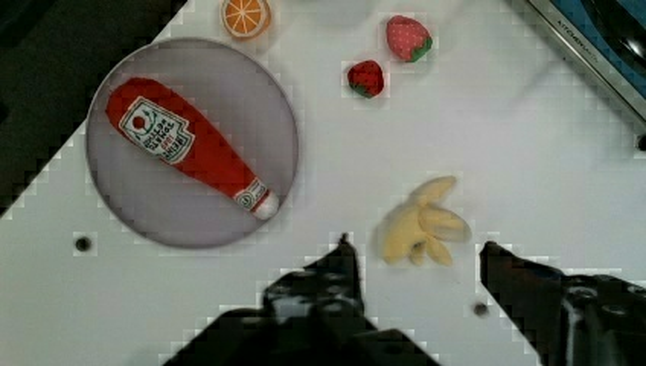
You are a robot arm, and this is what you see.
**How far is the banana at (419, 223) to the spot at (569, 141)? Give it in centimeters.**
20.8 centimeters

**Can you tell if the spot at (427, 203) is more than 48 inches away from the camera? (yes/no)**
no

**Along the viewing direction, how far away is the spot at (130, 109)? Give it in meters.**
0.503 meters

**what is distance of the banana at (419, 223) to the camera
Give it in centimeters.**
56.5 centimeters

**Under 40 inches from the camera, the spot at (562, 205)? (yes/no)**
yes

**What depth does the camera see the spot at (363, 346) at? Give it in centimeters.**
8.6 centimeters

